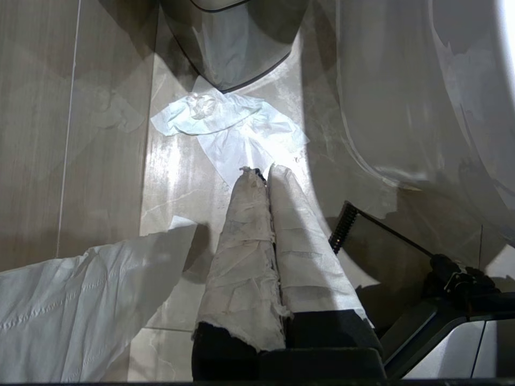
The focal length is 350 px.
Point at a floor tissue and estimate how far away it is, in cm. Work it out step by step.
Location: (232, 129)
Endpoints: (209, 160), (257, 99)
Size in the image = sqrt((257 - 209)^2 + (160 - 99)^2) = 78 px
Physical size: about 13.7 cm
Distance = focal length * physical size / size in the image = 350 * 13.7 / 78 = 61.5 cm
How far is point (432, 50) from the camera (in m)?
0.296
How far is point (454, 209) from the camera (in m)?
0.612
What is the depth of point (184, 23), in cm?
44.2
